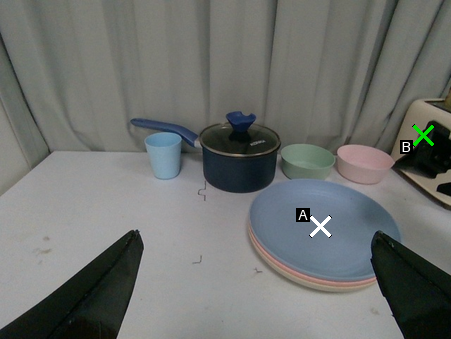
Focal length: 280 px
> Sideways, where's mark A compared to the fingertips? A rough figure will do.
Right 6 in
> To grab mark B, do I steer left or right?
Right
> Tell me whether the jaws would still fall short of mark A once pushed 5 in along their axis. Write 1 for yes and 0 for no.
1
